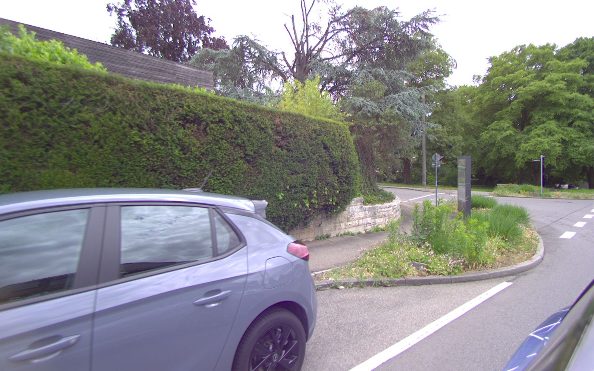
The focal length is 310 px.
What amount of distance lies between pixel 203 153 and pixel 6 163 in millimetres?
2440

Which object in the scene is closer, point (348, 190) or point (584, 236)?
point (348, 190)

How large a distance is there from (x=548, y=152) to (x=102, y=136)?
34.6m

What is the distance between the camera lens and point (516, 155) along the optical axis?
3045 cm

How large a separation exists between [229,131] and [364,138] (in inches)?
254

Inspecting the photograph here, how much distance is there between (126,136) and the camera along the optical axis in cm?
433

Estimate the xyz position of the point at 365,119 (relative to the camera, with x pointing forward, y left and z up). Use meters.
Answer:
(10.03, -2.35, 1.98)

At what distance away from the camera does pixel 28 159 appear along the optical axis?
3689mm

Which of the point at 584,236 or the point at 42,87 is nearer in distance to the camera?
the point at 42,87

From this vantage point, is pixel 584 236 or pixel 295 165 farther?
pixel 584 236

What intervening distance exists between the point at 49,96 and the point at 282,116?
3.71 metres

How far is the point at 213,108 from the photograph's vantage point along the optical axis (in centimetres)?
519

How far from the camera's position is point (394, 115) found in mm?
10196

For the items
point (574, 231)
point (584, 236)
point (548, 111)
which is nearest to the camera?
point (584, 236)

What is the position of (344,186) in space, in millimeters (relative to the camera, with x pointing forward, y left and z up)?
(7670, -1294, -102)

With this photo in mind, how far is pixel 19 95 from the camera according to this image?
143 inches

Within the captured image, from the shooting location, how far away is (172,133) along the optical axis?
187 inches

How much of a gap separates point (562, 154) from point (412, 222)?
31363 mm

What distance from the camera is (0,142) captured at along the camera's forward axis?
11.5ft

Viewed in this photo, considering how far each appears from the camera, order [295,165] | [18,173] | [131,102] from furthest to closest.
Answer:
[295,165] > [131,102] > [18,173]

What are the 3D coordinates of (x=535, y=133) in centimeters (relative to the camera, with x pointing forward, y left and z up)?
(2899, -2294, 438)

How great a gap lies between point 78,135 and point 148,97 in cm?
110

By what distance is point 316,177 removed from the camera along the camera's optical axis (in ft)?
22.2
